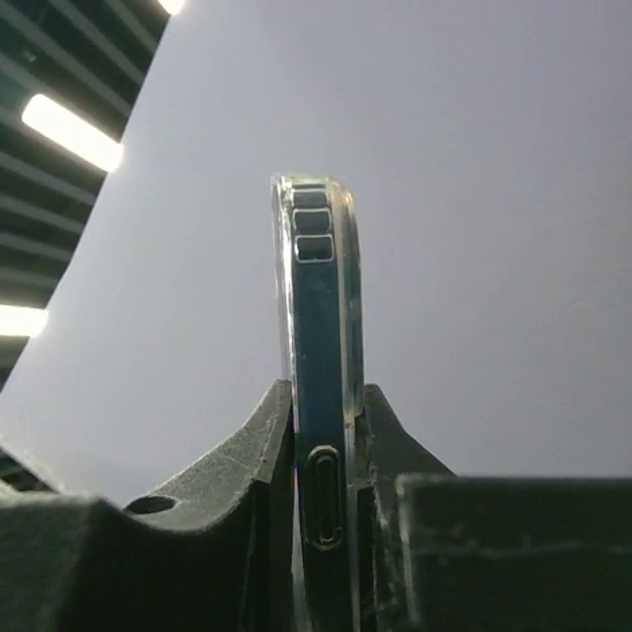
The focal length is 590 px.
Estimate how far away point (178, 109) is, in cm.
83.2
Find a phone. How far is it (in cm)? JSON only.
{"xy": [313, 209], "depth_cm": 11.0}
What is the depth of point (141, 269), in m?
0.858
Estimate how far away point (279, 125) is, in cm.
80.1
